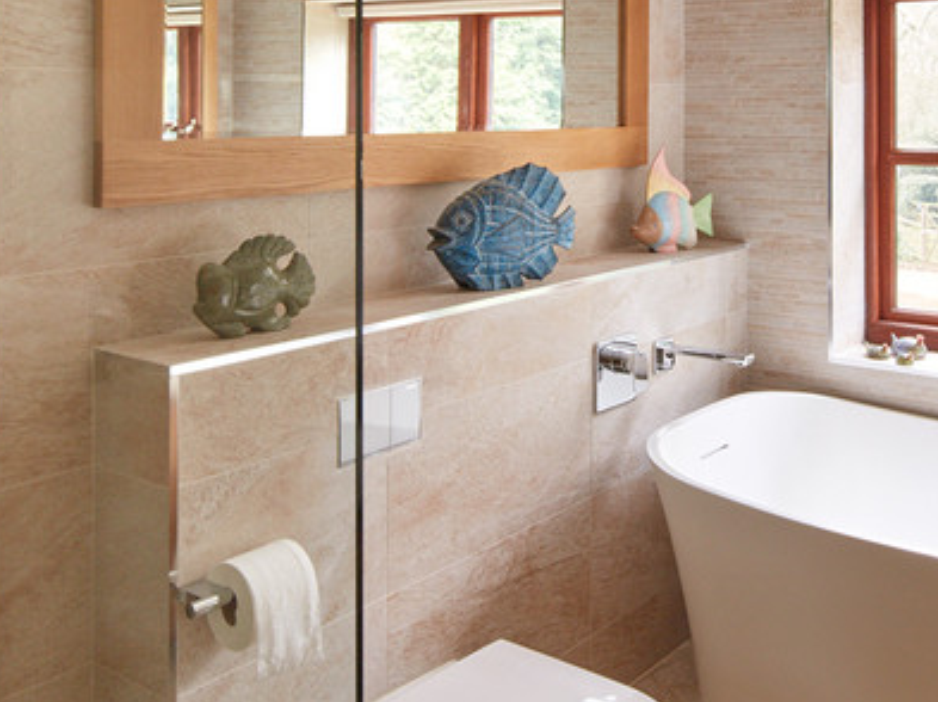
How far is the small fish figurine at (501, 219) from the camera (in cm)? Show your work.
Edge pixels: (429, 230), (574, 229)
Actual size: about 32.6 cm
Size in pixels = sqrt((574 - 429)^2 + (230 - 229)^2) = 145 px
Focal length: about 1240 px
Depth = focal length * actual size / size in pixels = 1240 * 32.6 / 145 = 278.8 cm
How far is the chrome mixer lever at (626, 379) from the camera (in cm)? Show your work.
Edge pixels: (621, 336), (621, 407)
Actual size: about 18.1 cm
Size in pixels = 407 - 336 = 71 px
Depth = focal length * actual size / size in pixels = 1240 * 18.1 / 71 = 316.1 cm
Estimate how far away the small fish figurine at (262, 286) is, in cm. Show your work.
Edge pixels: (195, 286), (315, 286)
Actual size: about 14.3 cm
Size in pixels = 315 - 195 = 120 px
Depth = focal length * actual size / size in pixels = 1240 * 14.3 / 120 = 147.8 cm
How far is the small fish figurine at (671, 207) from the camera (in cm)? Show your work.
Edge pixels: (660, 148), (660, 252)
Actual size: about 29.6 cm
Size in pixels = 252 - 148 = 104 px
Depth = focal length * actual size / size in pixels = 1240 * 29.6 / 104 = 352.9 cm
